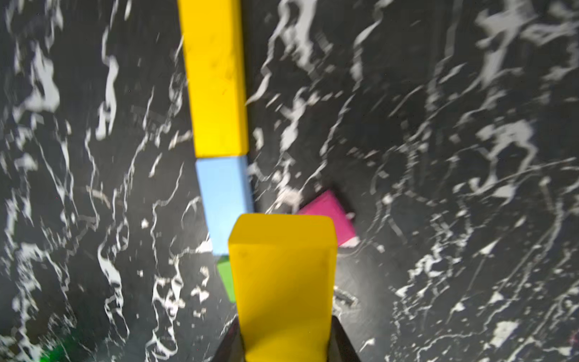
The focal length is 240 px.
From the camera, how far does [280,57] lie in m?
0.14

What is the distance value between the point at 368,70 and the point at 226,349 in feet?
0.45

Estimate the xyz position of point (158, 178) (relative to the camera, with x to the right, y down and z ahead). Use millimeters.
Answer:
(-94, -1, 172)

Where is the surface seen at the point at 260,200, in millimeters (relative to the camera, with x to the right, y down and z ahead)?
(-20, 12, 162)

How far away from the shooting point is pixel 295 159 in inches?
5.99

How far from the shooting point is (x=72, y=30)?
16.1cm

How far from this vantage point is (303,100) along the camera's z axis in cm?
14.5

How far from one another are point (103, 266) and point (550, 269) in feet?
1.04

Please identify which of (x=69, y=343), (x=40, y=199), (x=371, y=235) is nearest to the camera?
(x=371, y=235)

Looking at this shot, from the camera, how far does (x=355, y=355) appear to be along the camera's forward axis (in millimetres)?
70

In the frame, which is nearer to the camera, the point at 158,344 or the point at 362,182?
the point at 362,182

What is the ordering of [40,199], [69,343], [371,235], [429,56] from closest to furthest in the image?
1. [429,56]
2. [371,235]
3. [40,199]
4. [69,343]

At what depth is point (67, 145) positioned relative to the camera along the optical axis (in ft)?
0.59

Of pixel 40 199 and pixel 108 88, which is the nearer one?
pixel 108 88

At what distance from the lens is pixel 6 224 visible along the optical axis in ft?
0.68

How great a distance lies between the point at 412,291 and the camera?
156mm

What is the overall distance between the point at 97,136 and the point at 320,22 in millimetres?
168

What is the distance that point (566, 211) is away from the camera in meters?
0.13

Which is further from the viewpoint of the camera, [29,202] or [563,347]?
[29,202]

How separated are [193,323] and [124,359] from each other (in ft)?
0.30

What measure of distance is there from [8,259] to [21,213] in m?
0.05

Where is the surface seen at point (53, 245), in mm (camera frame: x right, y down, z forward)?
(-203, 52, 203)

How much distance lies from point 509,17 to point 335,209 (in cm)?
12.4
